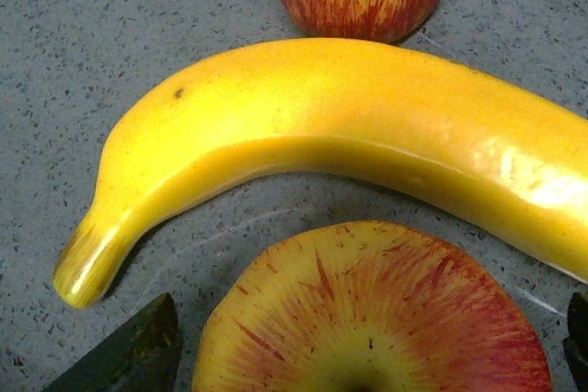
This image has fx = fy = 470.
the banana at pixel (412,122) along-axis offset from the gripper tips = 4.2 cm
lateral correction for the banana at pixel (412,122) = right
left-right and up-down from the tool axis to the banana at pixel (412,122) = 1.5 cm to the right, then 2.5 cm up
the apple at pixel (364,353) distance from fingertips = 2.1 cm
